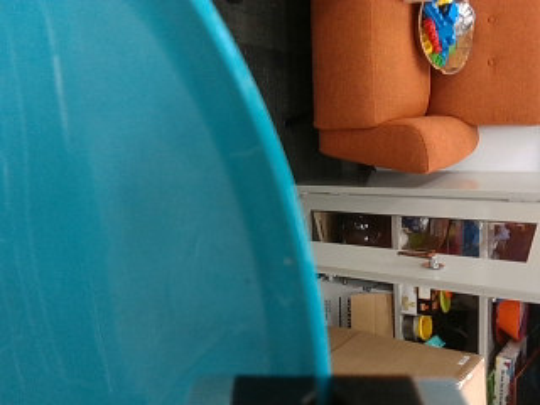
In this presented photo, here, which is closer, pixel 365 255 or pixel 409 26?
pixel 365 255

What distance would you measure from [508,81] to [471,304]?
86.0 cm

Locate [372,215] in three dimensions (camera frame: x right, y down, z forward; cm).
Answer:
(36.2, 5.3, 200.0)

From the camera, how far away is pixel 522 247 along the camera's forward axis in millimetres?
1730

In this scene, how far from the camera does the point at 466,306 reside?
77.30 inches

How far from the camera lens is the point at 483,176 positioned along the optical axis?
202.6 cm

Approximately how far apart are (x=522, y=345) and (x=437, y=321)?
288mm

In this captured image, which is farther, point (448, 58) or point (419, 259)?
point (448, 58)

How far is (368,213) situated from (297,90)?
1.805 feet

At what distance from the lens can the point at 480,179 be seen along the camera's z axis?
6.404 feet

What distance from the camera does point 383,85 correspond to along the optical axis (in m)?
1.686

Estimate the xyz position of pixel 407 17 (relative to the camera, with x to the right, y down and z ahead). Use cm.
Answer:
(44.3, -63.3, 178.9)

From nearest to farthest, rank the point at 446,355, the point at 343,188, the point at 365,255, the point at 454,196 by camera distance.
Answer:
1. the point at 446,355
2. the point at 365,255
3. the point at 454,196
4. the point at 343,188

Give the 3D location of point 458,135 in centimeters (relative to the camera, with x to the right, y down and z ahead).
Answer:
(66.4, -24.3, 192.0)

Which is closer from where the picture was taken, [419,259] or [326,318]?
[419,259]

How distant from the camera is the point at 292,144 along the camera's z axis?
197.6 centimetres

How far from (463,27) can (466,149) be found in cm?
45.3

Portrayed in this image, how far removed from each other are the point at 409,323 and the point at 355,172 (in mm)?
787

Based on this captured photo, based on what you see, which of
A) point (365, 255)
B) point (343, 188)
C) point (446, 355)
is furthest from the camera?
point (343, 188)

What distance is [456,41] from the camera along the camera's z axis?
1.939 m

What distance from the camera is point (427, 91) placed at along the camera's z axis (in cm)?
200.6

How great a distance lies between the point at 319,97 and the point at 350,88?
0.118 m

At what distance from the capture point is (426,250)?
1.864 meters
